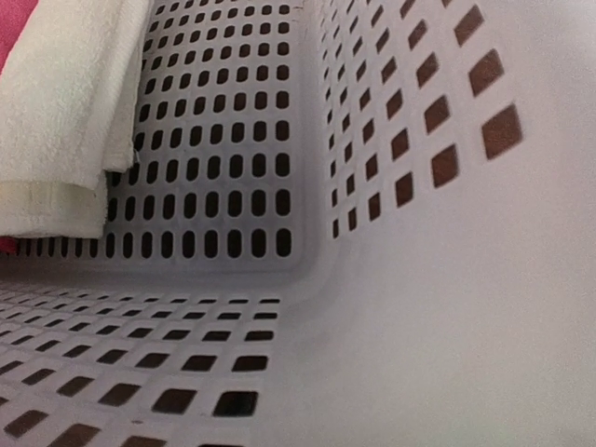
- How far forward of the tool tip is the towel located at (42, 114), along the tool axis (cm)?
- Approx. 2.5 cm
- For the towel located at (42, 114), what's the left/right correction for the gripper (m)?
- Left: 0.095 m
